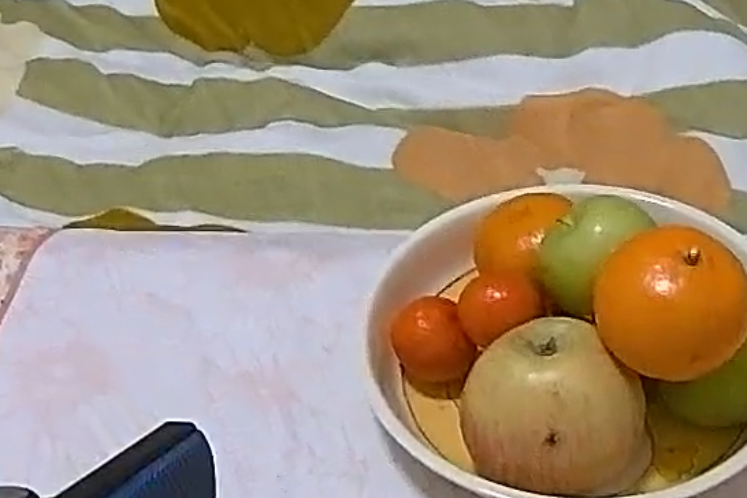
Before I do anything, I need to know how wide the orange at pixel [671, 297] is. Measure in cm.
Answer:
6 centimeters
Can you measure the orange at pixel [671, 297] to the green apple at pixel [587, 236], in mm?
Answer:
61 millimeters
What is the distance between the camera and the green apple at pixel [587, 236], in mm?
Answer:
428 millimeters
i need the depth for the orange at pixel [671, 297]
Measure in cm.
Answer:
38 centimeters
